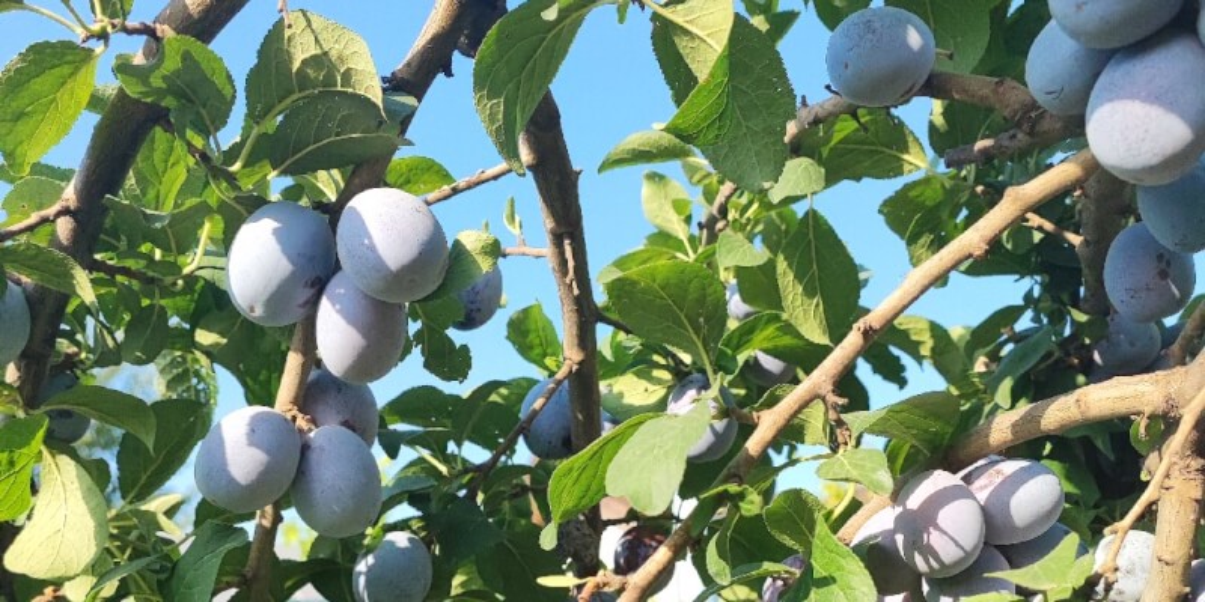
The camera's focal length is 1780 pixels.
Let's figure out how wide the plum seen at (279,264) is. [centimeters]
~3.5 cm.

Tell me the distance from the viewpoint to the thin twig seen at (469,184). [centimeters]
~72.9 cm.

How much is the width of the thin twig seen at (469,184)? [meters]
~0.005 m.

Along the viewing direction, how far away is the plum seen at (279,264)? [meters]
~0.610 m.

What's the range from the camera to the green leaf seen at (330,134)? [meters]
~0.627 m.

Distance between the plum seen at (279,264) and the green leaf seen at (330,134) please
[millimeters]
~51 mm.

